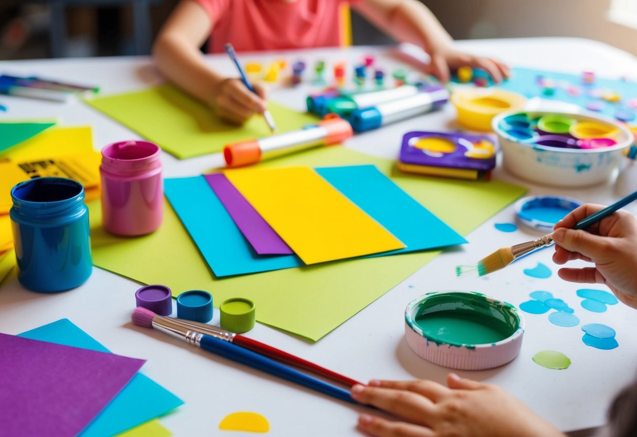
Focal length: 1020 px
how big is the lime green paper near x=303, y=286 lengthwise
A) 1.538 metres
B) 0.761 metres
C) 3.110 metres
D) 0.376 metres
D
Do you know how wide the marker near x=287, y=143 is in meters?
0.021 metres
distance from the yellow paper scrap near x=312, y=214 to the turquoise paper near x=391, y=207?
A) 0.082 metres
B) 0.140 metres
A
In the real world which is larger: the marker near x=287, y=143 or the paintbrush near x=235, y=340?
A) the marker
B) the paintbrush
B
